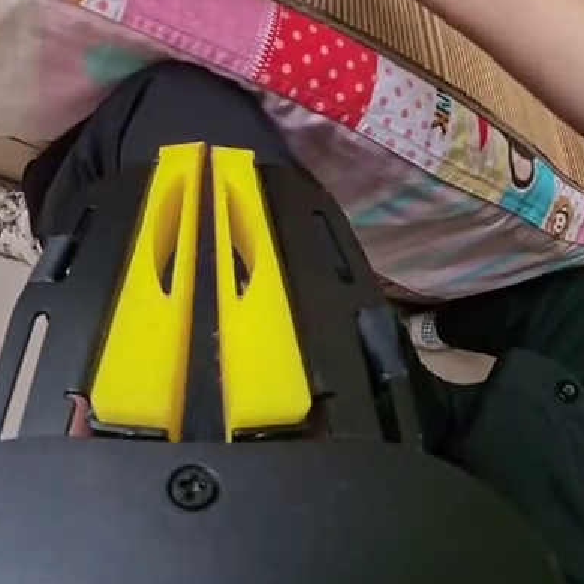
> Check which of the spot at pixel (x=271, y=375) and the spot at pixel (x=38, y=50) is farther from the camera. Tell me briefly.
The spot at pixel (x=38, y=50).
> Check which of the spot at pixel (x=375, y=36) and the spot at pixel (x=469, y=252) is farther from the camera. Tell me briefly.
The spot at pixel (x=469, y=252).
> Check which of the spot at pixel (x=405, y=192) and the spot at pixel (x=354, y=140) is farther from the camera. Tell me briefly.
The spot at pixel (x=405, y=192).
